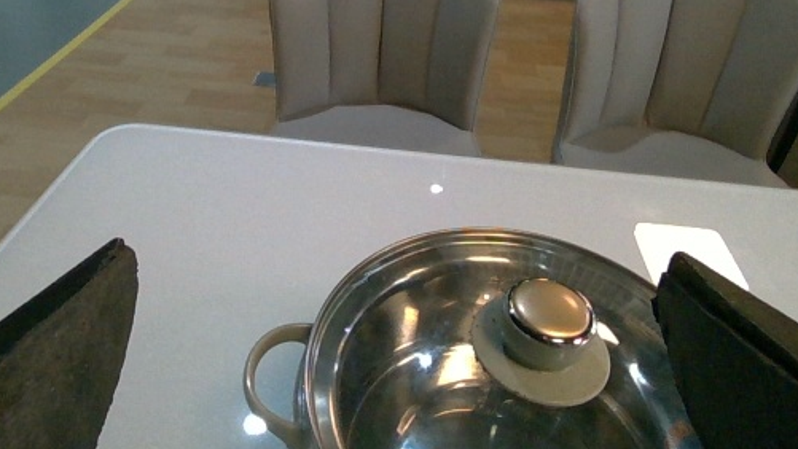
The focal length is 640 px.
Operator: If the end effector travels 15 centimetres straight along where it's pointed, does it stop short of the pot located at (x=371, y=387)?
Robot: Yep
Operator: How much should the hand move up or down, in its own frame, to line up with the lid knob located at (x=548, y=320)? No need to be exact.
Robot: Down 17 centimetres
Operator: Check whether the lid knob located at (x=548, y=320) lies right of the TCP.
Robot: Yep
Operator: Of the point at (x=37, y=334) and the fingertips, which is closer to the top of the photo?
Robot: The fingertips
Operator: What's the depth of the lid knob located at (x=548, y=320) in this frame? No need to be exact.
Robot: 31 centimetres
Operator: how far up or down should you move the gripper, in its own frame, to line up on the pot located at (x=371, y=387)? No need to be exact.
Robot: Down 28 centimetres
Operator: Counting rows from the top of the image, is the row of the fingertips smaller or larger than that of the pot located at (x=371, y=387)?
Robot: Smaller
